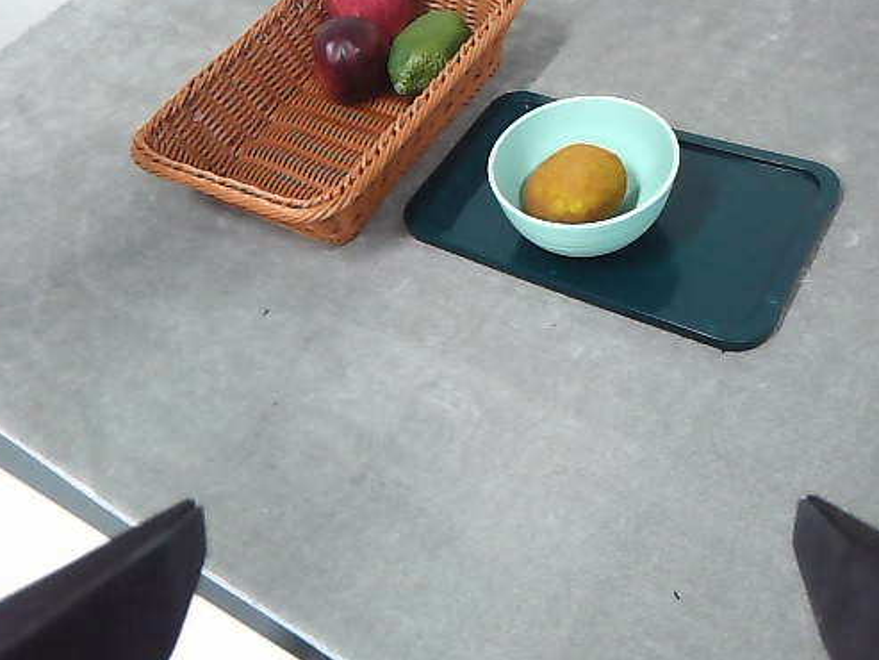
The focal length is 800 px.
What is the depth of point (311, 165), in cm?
61.9
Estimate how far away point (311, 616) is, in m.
0.418
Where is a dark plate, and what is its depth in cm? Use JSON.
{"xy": [712, 272], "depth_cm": 50.7}
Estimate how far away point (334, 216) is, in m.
0.518
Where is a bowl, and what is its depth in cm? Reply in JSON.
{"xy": [617, 123], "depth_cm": 54.1}
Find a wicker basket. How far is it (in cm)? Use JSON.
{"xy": [254, 136], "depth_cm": 64.9}
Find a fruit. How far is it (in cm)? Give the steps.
Position in the image: (578, 186)
Edge pixels: (525, 182), (626, 182)
Apparent size = 626 - 525 = 101 px
True size ≈ 6.6 cm
Depth = focal length · true size / apparent size = 800 · 6.6 / 101 = 52.3 cm
